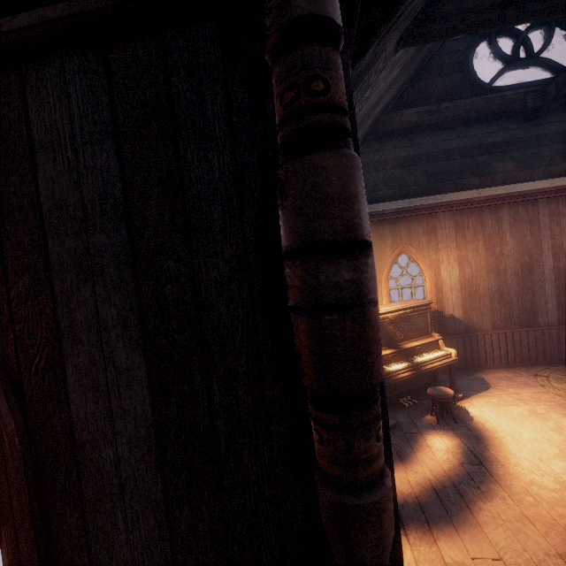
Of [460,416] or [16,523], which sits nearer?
[16,523]

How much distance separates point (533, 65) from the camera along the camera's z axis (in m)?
6.33

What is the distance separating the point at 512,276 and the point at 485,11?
518 centimetres

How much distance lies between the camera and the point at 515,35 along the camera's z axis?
249 inches

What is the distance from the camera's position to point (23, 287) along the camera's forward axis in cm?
119

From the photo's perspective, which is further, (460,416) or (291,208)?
(460,416)

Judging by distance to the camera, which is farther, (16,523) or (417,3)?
(417,3)

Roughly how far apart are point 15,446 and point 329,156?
163cm

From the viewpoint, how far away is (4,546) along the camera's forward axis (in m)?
1.17

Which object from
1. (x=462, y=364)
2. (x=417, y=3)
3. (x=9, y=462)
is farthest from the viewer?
(x=462, y=364)

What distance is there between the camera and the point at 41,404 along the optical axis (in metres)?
1.20

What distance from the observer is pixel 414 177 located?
263 inches

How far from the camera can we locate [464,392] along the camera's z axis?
5.62 metres

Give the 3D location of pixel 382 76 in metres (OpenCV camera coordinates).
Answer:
(1.44, -3.00, 4.11)

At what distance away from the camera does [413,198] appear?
6.59 m

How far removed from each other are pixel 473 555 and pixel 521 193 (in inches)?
270

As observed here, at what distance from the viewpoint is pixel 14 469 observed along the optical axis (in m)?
1.15

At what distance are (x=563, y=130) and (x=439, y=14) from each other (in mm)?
5067

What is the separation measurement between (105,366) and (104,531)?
706 mm

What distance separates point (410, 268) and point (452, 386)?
39.5 meters

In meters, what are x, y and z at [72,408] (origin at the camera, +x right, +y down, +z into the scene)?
(-0.88, 0.52, 1.18)

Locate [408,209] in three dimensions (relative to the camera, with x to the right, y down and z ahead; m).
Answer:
(2.92, -1.72, 6.60)

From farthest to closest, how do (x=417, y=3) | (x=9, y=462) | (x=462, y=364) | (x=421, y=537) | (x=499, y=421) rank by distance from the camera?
(x=462, y=364) > (x=499, y=421) > (x=417, y=3) > (x=421, y=537) > (x=9, y=462)
